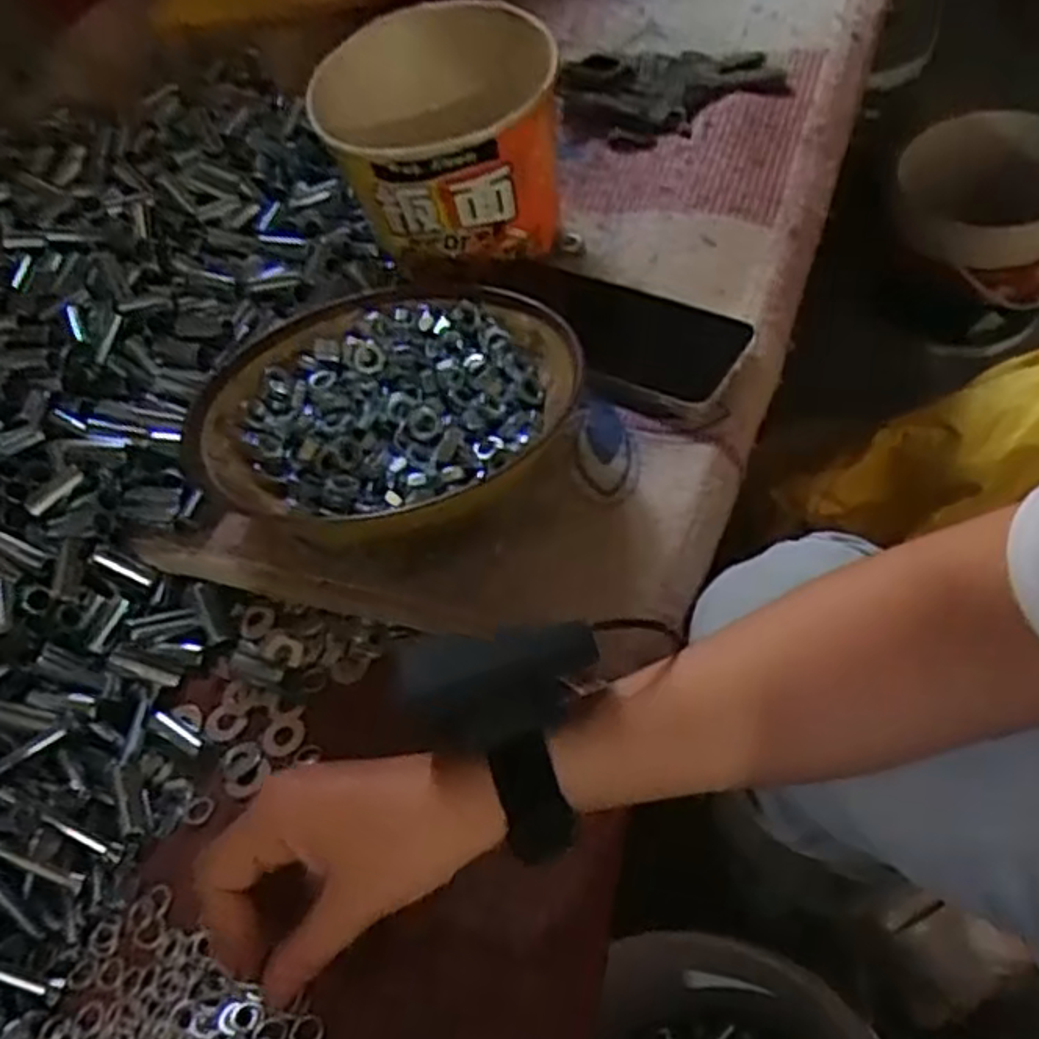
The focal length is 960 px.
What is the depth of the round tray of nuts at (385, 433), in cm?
49.6
